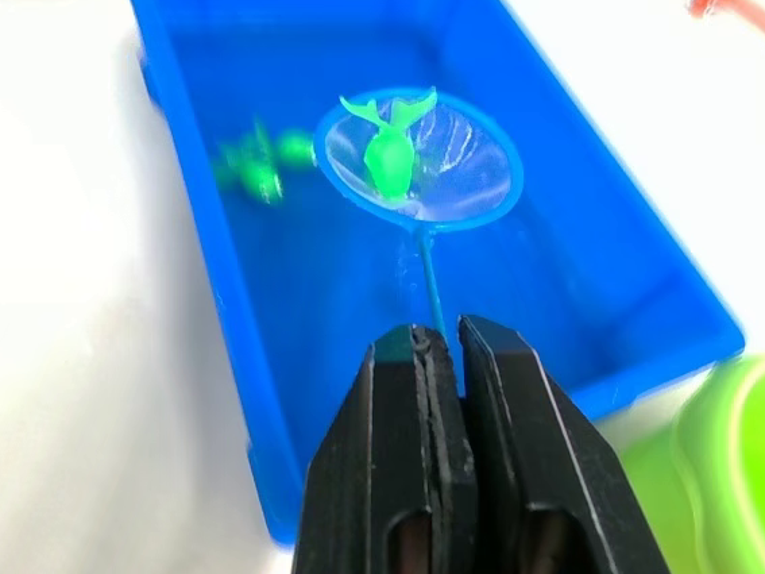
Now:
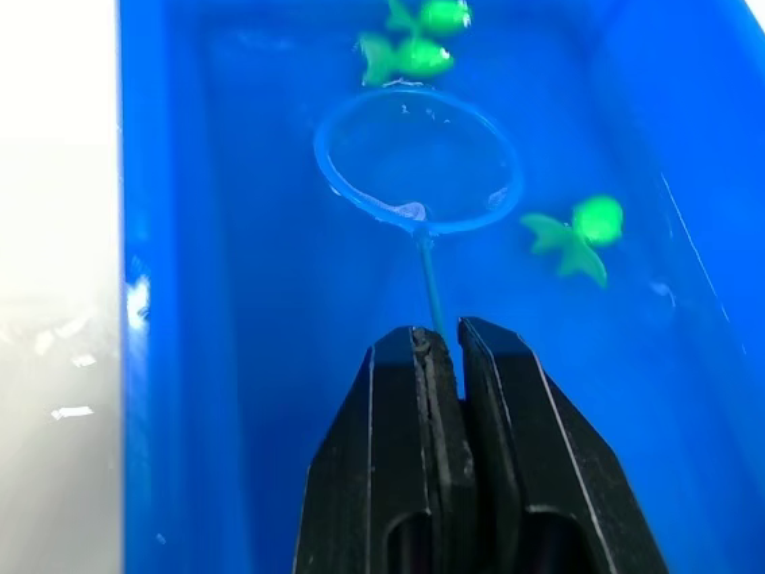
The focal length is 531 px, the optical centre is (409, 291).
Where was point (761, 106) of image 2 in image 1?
[556, 99]
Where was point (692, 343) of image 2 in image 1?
[544, 255]
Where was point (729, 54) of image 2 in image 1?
[533, 70]
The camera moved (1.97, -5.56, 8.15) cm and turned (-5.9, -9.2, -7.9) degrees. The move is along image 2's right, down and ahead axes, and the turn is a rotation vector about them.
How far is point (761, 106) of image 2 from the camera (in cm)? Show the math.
Same point in image 1: (556, 99)
Lens distortion: small
With the camera's turn undone = (556, 99) rotated by (5.9, 9.2, 7.9) degrees = (694, 50)
Disparity in x = 694 − 761 = -67 px
Pixels from centre = 694 − 409 = 285 px
Depth = (focal length × move right − pixels from centre × move ahead) ÷ disparity = (531 × 1.97 − 285 × 8.15) ÷ (-67) = (1046.07 − 2322.75) ÷ (-67) = -1276.68 ÷ (-67) = 19.1 cm
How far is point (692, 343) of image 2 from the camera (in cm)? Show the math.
Same point in image 1: (544, 255)
Lens distortion: small
With the camera's turn undone = (544, 255) rotated by (5.9, 9.2, 7.9) degrees = (649, 222)
Disparity in y = 222 − 343 = -121 px
Pixels from centre = 222 − 291 = -69 px
Depth = (focal length × move down − pixels from centre × move ahead) ÷ disparity = (531 × (-5.56) − (-69) × 8.15) ÷ (-121) = (-2952.36 − (-562.35)) ÷ (-121) = -2390.01 ÷ (-121) = 19.8 cm
